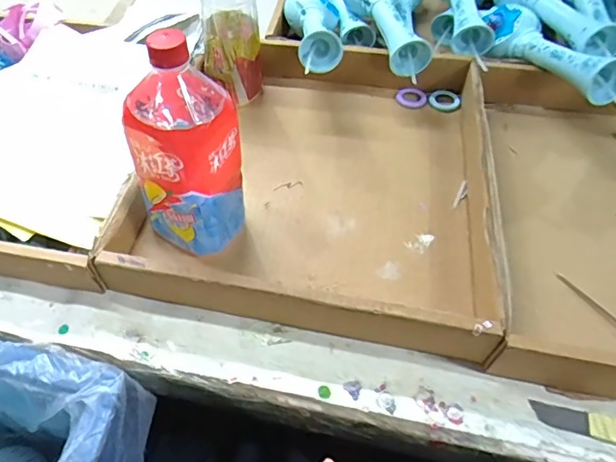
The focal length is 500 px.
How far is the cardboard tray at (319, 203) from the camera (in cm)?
54.3
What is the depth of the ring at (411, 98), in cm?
64.4
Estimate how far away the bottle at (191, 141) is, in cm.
43.8
